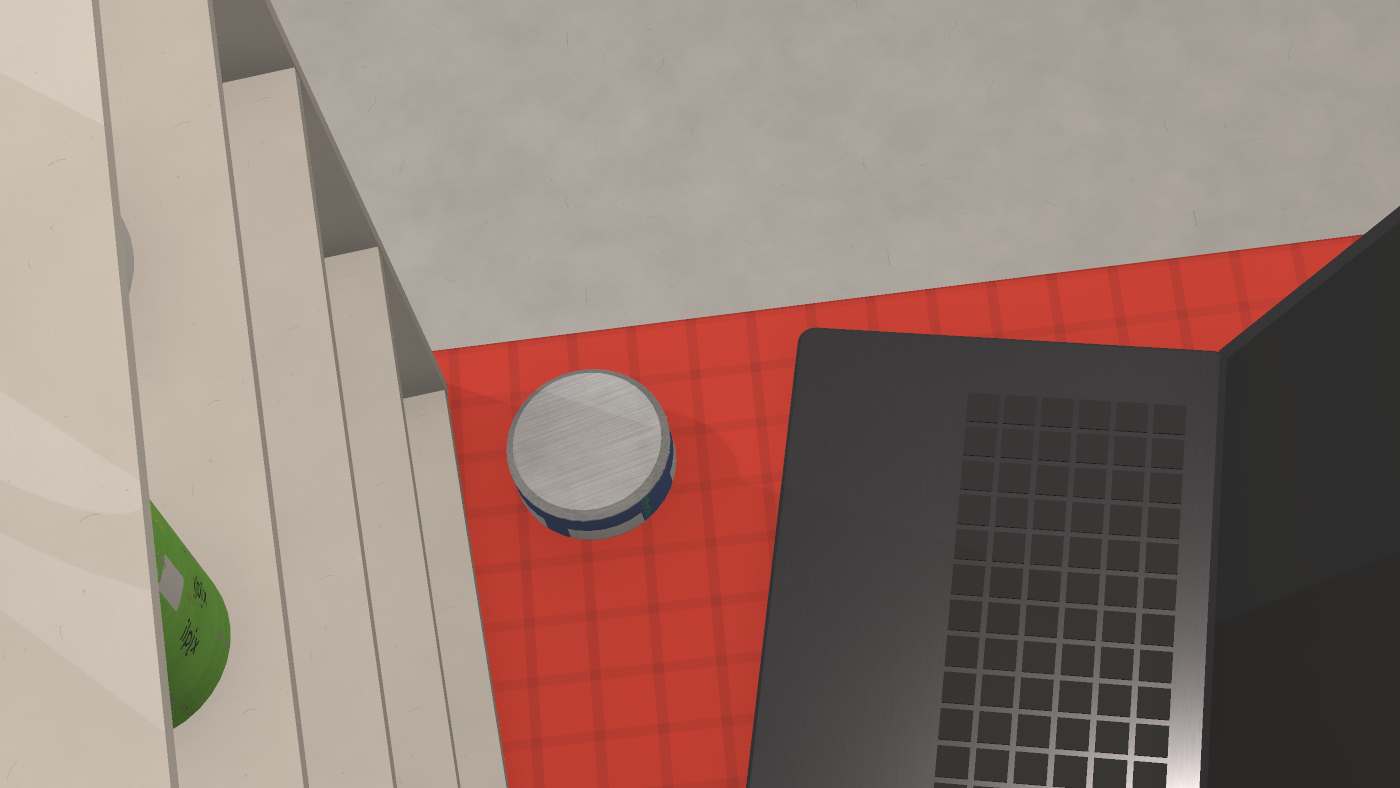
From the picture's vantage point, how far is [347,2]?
2469 millimetres

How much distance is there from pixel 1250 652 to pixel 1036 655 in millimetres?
110

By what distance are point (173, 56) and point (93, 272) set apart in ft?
0.79

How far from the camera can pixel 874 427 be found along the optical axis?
1.43m

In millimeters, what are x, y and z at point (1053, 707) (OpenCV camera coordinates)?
(173, 153, 1355)

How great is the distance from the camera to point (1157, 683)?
135.5cm

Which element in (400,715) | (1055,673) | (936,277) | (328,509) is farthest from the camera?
(936,277)

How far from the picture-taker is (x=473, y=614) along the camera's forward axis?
141.4 cm

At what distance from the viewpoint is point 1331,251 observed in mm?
1455

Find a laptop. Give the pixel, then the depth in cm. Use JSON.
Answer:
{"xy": [1094, 556], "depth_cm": 138.5}

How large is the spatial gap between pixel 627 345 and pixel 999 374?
7.85 inches

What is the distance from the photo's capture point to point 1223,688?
52.32 inches

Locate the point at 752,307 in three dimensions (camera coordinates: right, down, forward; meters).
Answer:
(0.044, -0.072, 2.296)

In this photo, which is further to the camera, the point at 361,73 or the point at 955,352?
the point at 361,73

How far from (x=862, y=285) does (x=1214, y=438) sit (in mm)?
904

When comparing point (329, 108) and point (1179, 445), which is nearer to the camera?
point (1179, 445)

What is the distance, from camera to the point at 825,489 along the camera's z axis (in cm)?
141.7

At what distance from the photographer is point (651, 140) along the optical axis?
237.4 centimetres
